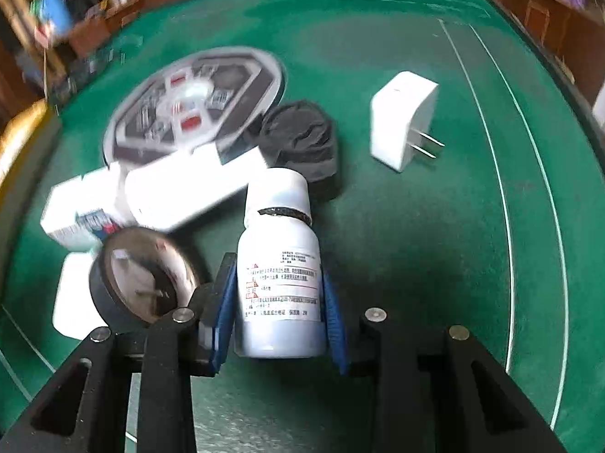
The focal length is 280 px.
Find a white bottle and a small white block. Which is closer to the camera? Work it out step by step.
White bottle: pixel (279, 322), depth ≈ 8.2 cm
Small white block: pixel (401, 109), depth ≈ 12.6 cm
Comparison: 8.2 < 12.6
Answer: white bottle
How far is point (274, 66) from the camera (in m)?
0.26
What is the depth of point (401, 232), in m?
0.14
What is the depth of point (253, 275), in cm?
9.1
